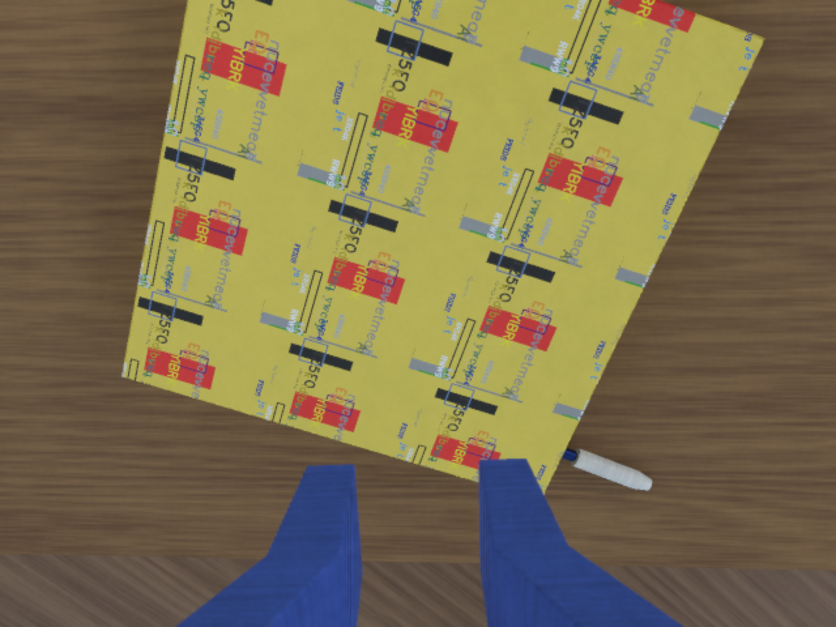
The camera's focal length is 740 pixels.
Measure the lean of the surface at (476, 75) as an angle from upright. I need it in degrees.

90 deg.

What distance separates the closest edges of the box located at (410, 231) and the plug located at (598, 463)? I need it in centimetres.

0.5 centimetres.

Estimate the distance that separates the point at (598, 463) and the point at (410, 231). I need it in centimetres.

15.2 centimetres.

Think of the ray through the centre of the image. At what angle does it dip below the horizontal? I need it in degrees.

66 deg.

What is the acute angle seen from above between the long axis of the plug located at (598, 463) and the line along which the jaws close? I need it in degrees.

24 deg.

